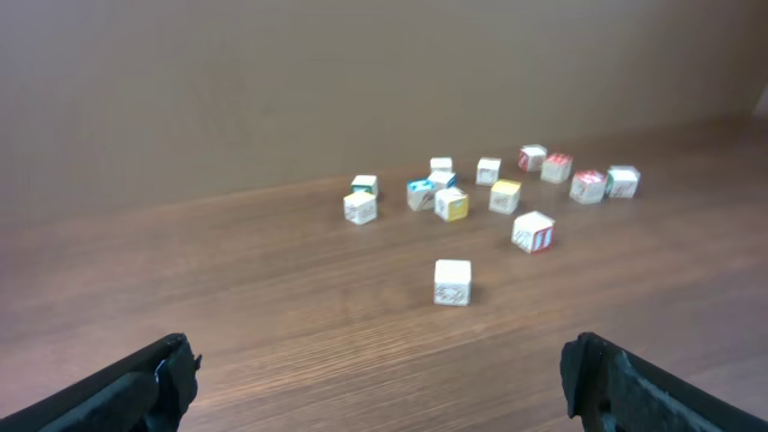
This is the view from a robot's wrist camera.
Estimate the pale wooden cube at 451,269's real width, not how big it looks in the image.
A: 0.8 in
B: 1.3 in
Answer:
B
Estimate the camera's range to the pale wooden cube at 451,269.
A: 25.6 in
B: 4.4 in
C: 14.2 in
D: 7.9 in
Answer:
C
